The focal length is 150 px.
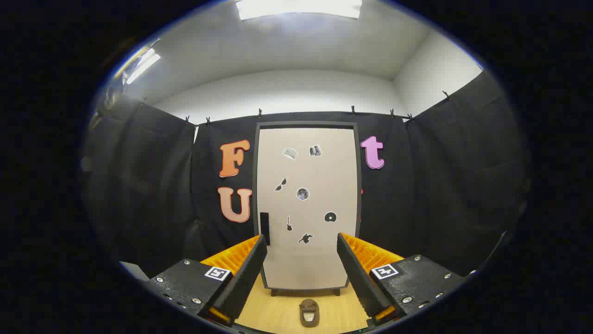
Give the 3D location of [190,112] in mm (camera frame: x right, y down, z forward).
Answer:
(-1685, -1050, 1677)

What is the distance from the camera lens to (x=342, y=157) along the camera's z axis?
0.490m

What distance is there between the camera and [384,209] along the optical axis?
3.191 ft

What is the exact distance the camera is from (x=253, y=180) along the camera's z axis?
1.623ft

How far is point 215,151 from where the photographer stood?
111.1 cm

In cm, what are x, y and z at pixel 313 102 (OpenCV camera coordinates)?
(15.2, -97.0, 164.4)

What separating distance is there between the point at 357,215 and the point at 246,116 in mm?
1208

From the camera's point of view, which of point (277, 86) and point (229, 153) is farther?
point (277, 86)

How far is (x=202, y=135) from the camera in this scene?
1.154 meters

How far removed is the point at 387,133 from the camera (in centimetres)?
104.7

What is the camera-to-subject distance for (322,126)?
0.512 meters

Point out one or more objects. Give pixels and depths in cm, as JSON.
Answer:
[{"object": "closed shoe cabinet door", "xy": [306, 208], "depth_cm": 47.5}]

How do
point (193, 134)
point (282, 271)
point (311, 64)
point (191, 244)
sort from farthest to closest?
point (311, 64) → point (193, 134) → point (191, 244) → point (282, 271)

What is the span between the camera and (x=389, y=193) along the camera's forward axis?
3.229 feet

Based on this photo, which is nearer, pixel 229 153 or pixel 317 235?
pixel 317 235

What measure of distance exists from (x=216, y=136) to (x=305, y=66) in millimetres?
1753

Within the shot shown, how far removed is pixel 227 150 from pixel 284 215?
2.937 feet

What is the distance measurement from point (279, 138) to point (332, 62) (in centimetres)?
210.1
